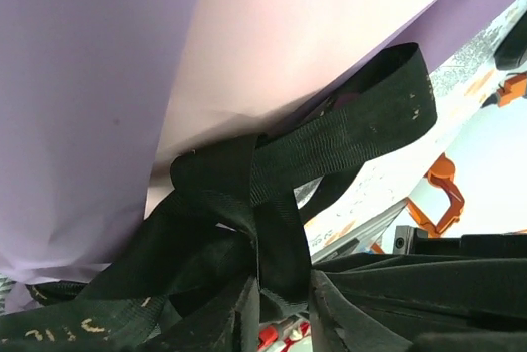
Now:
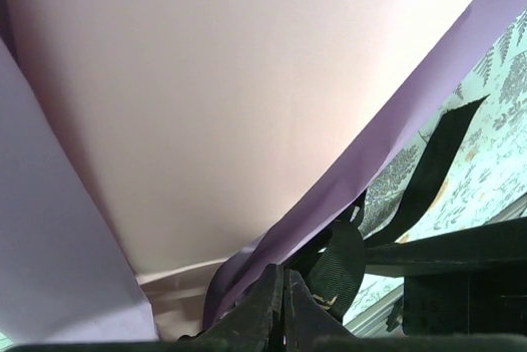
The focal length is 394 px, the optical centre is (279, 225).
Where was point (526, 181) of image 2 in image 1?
[407, 187]
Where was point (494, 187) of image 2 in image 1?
[386, 186]
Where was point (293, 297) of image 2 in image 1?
on the gripper
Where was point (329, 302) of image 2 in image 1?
moved
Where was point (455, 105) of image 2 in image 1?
hidden
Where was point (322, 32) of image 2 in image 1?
out of view
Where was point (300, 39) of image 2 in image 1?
out of view
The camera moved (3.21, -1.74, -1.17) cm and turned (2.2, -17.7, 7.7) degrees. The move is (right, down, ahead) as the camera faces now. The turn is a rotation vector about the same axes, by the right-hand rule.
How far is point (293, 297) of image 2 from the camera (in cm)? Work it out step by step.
Match in image 1: it moves with the camera, so can't triangulate
Estimated depth: about 10.8 cm
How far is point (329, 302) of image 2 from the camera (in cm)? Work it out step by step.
Match in image 1: it moved, so can't triangulate
Estimated depth: about 17.8 cm
